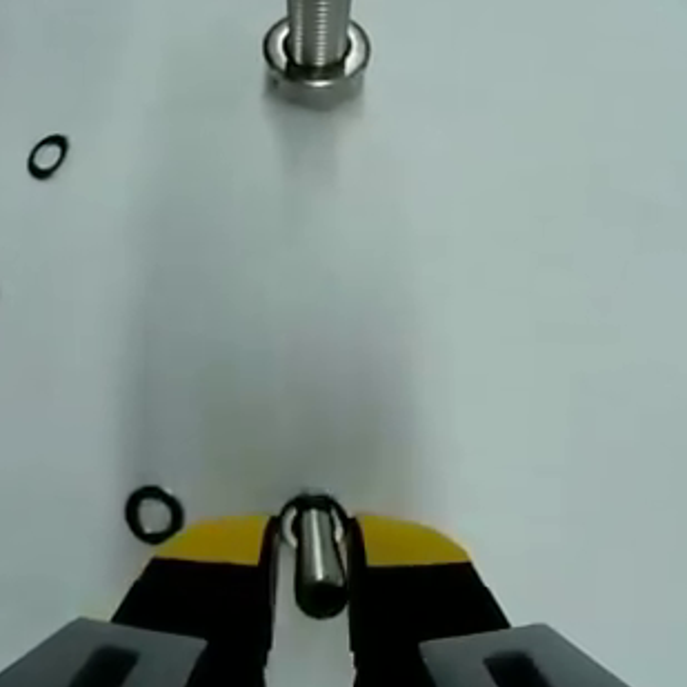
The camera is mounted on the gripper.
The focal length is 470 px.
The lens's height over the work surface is 0.138 metres.
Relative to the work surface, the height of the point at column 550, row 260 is 0.000 metres.
